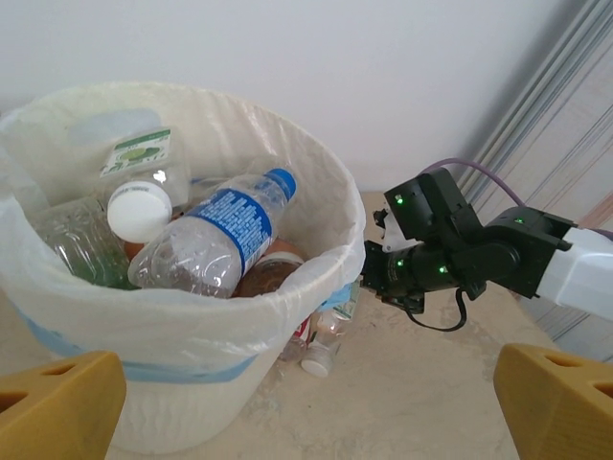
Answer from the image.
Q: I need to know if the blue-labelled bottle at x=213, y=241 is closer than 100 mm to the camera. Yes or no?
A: No.
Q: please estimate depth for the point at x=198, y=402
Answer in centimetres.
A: Somewhere near 28.6 cm.
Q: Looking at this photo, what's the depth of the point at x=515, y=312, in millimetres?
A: It's 737 mm away.
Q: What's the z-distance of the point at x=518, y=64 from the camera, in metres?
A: Close to 0.790 m.
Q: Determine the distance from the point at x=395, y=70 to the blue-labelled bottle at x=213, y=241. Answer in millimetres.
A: roughly 594 mm
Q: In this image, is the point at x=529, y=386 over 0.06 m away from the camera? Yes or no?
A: Yes.
